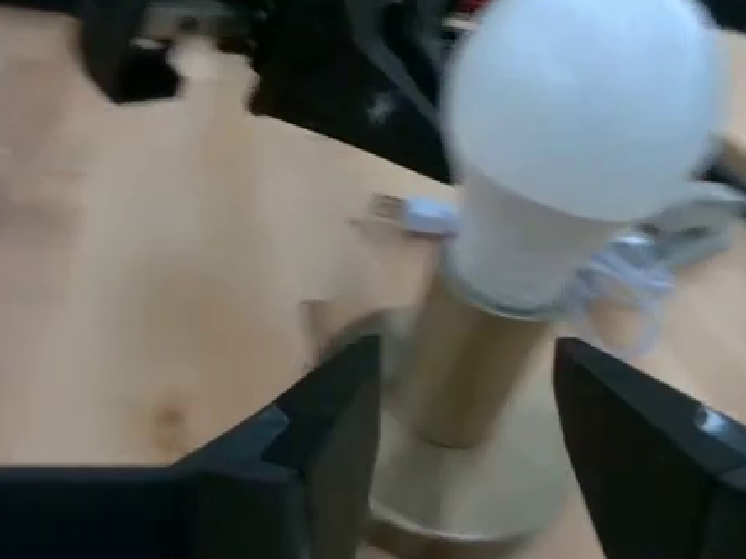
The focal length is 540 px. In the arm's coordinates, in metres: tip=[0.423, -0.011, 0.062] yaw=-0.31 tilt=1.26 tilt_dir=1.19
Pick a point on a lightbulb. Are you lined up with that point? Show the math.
Lightbulb: at (583, 91)
Where the gripper would land, going straight down: (389, 525)
Gap right in the image ≈ 0.010 m
Gap up in the image ≈ 0.022 m
Image right, in the arm's axes = (cos(yaw), sin(yaw)) = (cos(-0.31), sin(-0.31)) = (0.952, -0.305)
Image up, in the arm's axes = (-sin(yaw), cos(yaw)) = (0.305, 0.952)
Move = gap right · image right + gap up · image up = 0.010 · (0.952, -0.305) + 0.022 · (0.305, 0.952) = (0.016, 0.018) m
Target = tip + move = (0.423, -0.011) + (0.016, 0.018) = (0.439, 0.007) m
Length of the move = √(0.016² + 0.018²) = 0.024 m
Lined up (within 0.02 m)? 0.024 ≥ 0.02, so no
